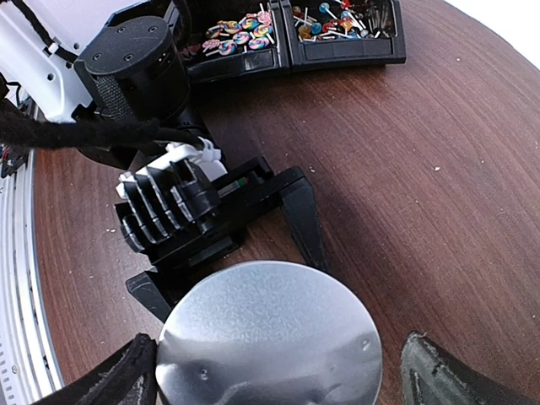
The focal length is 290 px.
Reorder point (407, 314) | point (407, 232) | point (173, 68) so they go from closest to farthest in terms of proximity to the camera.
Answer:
1. point (173, 68)
2. point (407, 314)
3. point (407, 232)

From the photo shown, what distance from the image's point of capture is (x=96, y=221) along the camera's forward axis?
0.850 feet

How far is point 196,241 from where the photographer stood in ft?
0.597

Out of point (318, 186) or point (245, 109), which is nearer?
point (318, 186)

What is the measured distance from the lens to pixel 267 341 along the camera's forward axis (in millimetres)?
85

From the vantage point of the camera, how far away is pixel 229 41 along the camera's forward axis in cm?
32.8

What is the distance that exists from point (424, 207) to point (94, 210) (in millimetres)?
321

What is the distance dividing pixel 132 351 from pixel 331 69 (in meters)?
0.310

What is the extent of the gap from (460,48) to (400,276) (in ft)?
1.024

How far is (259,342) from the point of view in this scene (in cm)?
8.5

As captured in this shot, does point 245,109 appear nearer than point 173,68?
No

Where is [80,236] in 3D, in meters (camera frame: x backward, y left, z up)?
(-0.255, 0.206, -0.038)

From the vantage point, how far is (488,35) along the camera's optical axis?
0.965 feet

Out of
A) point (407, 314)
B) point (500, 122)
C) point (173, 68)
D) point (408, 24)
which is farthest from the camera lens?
point (408, 24)

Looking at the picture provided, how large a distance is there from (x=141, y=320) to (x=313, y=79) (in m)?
0.289

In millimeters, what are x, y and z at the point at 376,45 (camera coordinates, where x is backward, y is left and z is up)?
(-244, -102, 154)

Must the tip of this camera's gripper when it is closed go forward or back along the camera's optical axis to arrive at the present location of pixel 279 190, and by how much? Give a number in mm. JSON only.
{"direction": "forward", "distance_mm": 66}

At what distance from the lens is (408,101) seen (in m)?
0.259

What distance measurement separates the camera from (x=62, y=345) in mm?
208

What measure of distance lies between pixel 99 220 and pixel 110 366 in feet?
0.774

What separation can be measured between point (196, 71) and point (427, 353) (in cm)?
29.1

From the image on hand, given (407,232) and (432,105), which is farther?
(432,105)

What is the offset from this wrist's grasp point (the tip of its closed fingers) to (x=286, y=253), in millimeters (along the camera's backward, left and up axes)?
(-124, -8, 14)

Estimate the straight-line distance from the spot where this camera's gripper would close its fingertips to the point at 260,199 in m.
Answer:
0.086

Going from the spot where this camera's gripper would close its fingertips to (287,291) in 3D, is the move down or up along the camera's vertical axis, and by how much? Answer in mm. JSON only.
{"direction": "up", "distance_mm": 25}

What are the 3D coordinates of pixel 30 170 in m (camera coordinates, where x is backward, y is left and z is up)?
(-0.321, 0.366, 0.046)

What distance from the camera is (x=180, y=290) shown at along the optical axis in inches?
7.55
